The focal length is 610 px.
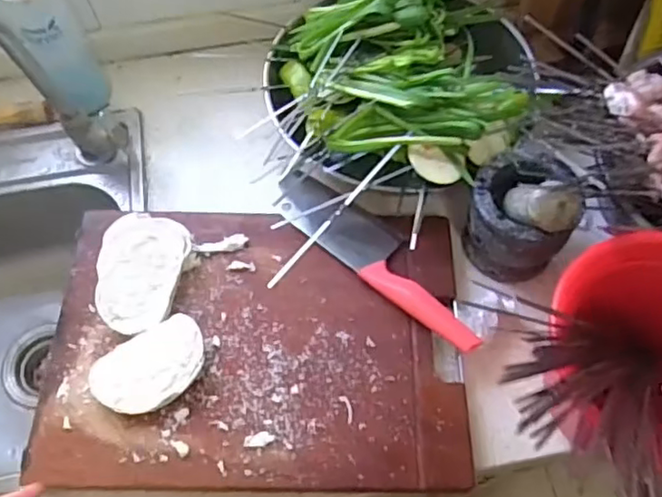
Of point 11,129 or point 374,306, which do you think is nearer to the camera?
point 374,306

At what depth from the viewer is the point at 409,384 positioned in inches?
22.82

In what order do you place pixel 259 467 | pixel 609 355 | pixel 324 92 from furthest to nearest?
pixel 324 92 > pixel 609 355 > pixel 259 467

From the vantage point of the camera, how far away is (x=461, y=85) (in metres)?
0.628

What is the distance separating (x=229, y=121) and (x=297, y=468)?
42.8 cm

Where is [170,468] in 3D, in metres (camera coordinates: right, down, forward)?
(-0.141, 0.194, 0.547)

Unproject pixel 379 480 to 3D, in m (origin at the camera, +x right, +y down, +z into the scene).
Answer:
(0.043, 0.203, 0.541)

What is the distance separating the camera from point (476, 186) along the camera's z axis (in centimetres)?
60.6

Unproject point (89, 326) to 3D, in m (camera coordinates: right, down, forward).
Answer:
(-0.238, 0.077, 0.608)

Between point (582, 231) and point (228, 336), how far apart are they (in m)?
0.422

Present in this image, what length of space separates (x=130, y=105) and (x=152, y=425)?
42.5 centimetres

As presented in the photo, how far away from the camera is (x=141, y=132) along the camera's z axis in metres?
0.764

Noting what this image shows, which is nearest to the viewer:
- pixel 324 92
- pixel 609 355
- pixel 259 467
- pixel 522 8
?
pixel 259 467

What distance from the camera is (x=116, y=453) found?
1.797ft

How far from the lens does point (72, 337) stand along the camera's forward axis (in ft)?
1.964

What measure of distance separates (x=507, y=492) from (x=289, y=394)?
896 millimetres

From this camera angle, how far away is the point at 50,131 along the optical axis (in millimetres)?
804

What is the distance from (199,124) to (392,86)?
269mm

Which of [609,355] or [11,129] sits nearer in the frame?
[609,355]

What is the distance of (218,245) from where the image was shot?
0.644m

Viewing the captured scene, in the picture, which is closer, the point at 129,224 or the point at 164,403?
the point at 164,403

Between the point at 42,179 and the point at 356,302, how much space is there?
0.418m

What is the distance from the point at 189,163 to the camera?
74.3cm
